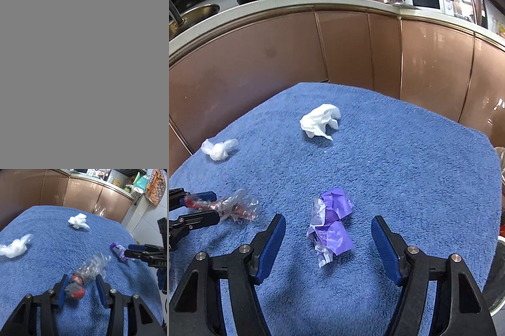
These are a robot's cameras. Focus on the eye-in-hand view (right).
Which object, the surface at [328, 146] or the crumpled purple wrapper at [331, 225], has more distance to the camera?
surface at [328, 146]

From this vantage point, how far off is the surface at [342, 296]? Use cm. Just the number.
10.6

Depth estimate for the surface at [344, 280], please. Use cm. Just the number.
11.6

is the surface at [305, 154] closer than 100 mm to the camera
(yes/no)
No

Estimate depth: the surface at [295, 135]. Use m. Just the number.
0.265

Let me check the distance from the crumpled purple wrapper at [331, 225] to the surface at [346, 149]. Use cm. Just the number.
12.4

